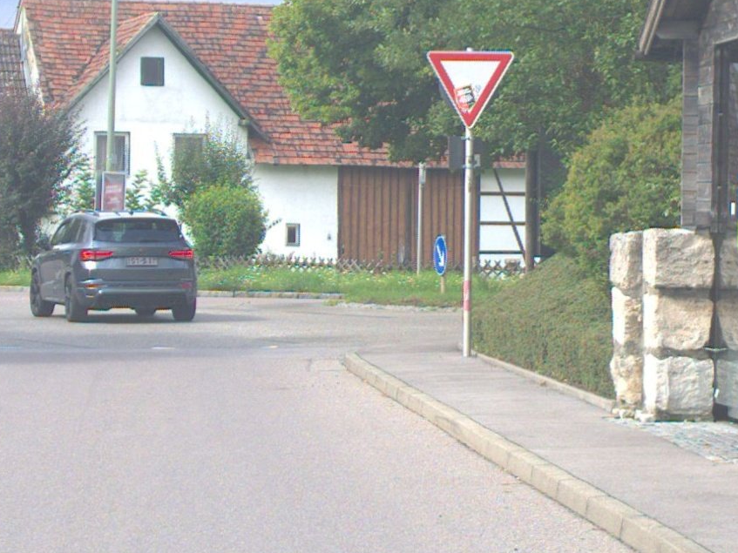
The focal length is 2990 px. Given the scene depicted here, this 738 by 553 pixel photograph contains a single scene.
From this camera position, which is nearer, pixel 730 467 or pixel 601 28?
pixel 730 467

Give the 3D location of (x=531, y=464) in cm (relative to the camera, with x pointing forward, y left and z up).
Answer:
(1794, -97, -112)

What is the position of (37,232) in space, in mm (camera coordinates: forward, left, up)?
(69240, 7720, 1015)

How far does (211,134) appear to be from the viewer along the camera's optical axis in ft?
239

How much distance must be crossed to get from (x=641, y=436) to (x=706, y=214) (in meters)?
3.87

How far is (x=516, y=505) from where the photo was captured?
15942 millimetres

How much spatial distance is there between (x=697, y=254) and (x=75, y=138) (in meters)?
48.6

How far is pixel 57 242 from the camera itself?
69.3 meters

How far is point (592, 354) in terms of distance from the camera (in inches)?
942

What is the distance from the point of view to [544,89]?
30442mm

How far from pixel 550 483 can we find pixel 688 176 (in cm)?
612

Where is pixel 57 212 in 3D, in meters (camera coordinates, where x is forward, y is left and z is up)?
(69.44, 7.27, 1.46)

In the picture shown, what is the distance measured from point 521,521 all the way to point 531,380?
10.2 metres

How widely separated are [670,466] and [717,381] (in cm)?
372

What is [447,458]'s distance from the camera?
1913 centimetres

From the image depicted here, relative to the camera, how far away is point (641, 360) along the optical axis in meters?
21.0

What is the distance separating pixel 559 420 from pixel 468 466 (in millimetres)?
2458

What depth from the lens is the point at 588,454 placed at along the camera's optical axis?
17687 mm

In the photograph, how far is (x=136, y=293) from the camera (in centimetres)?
4107
